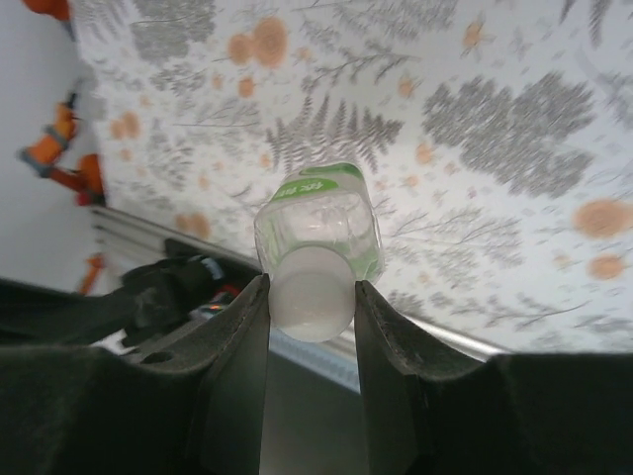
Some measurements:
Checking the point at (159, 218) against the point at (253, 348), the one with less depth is the point at (253, 348).
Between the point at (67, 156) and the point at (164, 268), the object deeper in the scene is the point at (67, 156).
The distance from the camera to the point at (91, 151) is 27.2 inches.
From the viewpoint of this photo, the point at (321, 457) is 22.3 inches away.
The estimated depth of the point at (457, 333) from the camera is 15.0 inches.
